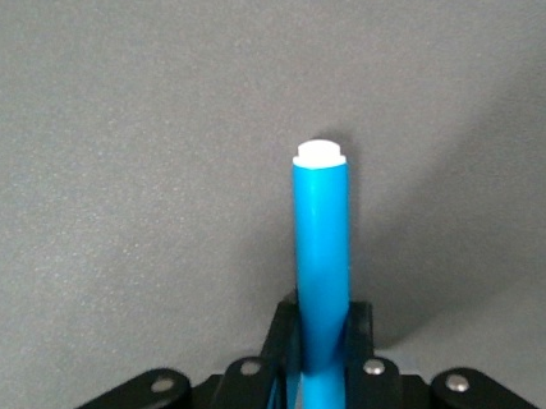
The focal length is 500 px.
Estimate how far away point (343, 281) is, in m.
0.144
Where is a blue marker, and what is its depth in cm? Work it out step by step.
Position in the image: (321, 169)
Edge pixels: (299, 304), (348, 303)
Span in pixels = sqrt((348 - 299)**2 + (304 - 303)**2) = 49 px
True span ~ 1.4 cm
Distance = focal length * true span / span in pixels = 500 * 1.4 / 49 = 14.3 cm
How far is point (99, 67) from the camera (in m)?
0.142
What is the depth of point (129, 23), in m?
0.140
